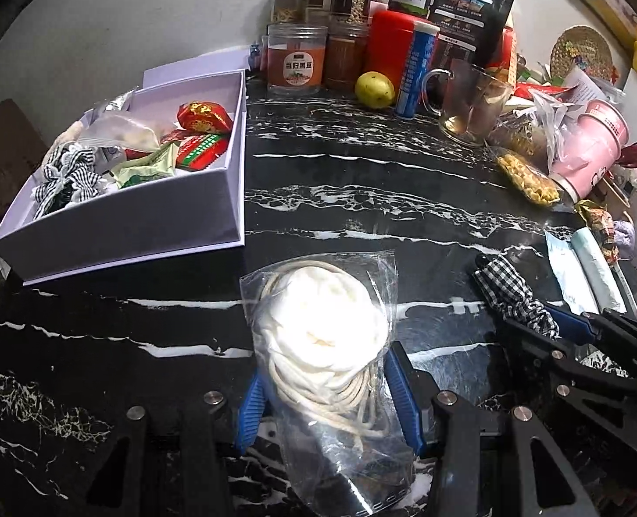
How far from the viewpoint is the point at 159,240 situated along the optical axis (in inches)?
5.82

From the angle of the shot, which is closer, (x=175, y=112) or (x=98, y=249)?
(x=98, y=249)

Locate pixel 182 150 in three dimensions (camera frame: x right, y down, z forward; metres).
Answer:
(-0.126, -0.102, 0.213)

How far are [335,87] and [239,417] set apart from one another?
0.446m

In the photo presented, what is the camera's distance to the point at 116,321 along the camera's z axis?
0.420 ft

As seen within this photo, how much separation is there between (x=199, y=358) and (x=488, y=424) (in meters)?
0.131

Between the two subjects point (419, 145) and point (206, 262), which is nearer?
point (206, 262)

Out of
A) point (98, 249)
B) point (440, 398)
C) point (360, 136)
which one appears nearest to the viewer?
point (440, 398)

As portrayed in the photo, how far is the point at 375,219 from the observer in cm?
19.3

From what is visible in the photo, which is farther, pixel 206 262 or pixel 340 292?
pixel 206 262

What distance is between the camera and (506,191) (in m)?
0.249

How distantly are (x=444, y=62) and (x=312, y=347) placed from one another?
45.8 centimetres

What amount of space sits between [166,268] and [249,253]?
5.6 cm

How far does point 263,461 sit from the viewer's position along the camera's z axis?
0.314 ft

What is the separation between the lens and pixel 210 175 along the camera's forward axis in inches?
4.83

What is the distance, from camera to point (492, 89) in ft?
0.730

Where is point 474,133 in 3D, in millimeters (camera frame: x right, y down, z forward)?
(204, -170, 286)

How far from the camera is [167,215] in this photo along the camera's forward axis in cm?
13.5

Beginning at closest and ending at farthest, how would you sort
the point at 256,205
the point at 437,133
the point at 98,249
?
1. the point at 98,249
2. the point at 256,205
3. the point at 437,133

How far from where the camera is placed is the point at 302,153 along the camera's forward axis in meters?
0.241

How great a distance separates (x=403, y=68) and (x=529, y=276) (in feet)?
0.943

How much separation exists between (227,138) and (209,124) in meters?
0.024

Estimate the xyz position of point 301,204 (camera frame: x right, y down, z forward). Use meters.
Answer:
(-0.013, -0.040, 0.196)
